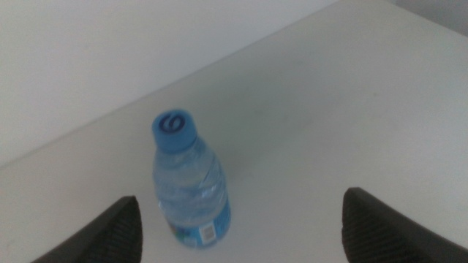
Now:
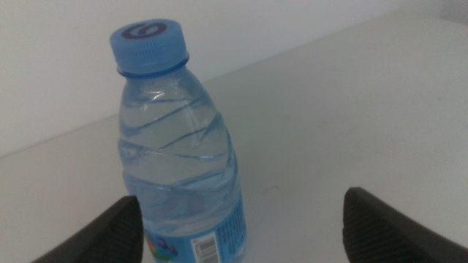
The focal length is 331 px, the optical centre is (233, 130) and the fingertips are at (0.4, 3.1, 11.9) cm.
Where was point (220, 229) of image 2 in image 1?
[215, 219]
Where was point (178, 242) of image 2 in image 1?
[191, 229]
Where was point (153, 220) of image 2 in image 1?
[177, 220]
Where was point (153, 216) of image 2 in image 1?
[176, 217]
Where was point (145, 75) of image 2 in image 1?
[175, 151]
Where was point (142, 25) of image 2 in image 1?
[169, 116]
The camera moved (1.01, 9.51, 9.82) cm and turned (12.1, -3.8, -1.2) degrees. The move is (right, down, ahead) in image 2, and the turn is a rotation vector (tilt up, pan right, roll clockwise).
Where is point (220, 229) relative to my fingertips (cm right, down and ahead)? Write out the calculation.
In image 1: (215, 219)
Lens distortion: small
Without the rotation = (215, 219) rotated by (-12.1, 3.8, 1.2) degrees = (234, 299)
Shift in y = 299 − 229 = 70 px
Pixels from centre = 299 − 130 = 169 px
Depth = (focal length × move down − pixels from centre × move ahead) / shift = (331 × 9.51 − 169 × 9.82) / 70 = (3147.81 − 1659.58) / 70 = 1488.23 / 70 = 21.3 cm
Right of the camera = (x − centre x) × depth / focal length = (220 − 233) × 21.3 / 331 = -0.8 cm
Down from the camera = (y − centre y) × depth / focal length = (229 − 130) × 21.3 / 331 = 6.4 cm
Offset = (right, down, depth) − fingertips = (-0.8, 6.4, 21.3) − (0.4, 3.1, 11.9) = (-1.2, 3.3, 9.4) cm
Between the fingers? no
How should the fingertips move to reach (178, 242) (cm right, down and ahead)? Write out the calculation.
In image 1: (191, 229)
Lens distortion: small
Without the rotation = (191, 229) rotated by (-12.1, 3.8, 1.2) degrees = (207, 310)
Shift in y = 310 − 242 = 68 px
Pixels from centre = 310 − 130 = 180 px
Depth = (focal length × move down − pixels from centre × move ahead) / shift = (331 × 9.51 − 180 × 9.82) / 68 = (3147.81 − 1767.6) / 68 = 1380.21 / 68 = 20.3 cm
Right of the camera = (x − centre x) × depth / focal length = (178 − 233) × 20.3 / 331 = -3.4 cm
Down from the camera = (y − centre y) × depth / focal length = (242 − 130) × 20.3 / 331 = 6.9 cm
Offset = (right, down, depth) − fingertips = (-3.4, 6.9, 20.3) − (0.4, 3.1, 11.9) = (-3.8, 3.8, 8.4) cm
Between the fingers? no
